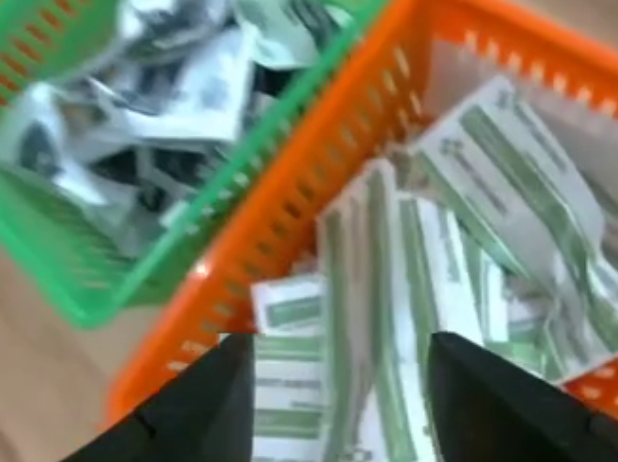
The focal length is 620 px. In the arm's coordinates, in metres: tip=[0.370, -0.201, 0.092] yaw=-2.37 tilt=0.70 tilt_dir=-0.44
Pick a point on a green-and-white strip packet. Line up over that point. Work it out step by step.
Green-and-white strip packet: at (290, 402)
Spot straight below the gripper: (386, 375)
Offset right in the picture ≈ -0.025 m
Offset up in the picture ≈ -0.006 m
Picture right, in the arm's axes = (cos(yaw), sin(yaw)) = (cos(-2.37), sin(-2.37)) = (-0.717, -0.697)
Picture up, in the arm's axes = (-sin(yaw), cos(yaw)) = (0.697, -0.717)
Move = offset right × picture right + offset up × picture up = -0.025 × (-0.717, -0.697) + (-0.006) × (0.697, -0.717) = (0.014, 0.022) m
Goal = tip + move = (0.370, -0.201) + (0.014, 0.022) = (0.384, -0.179) m
Distance to move = √(0.014² + 0.022²) = 0.026 m
Lined up before the move (within 0.02 m)? 0.026 ≥ 0.02, so no
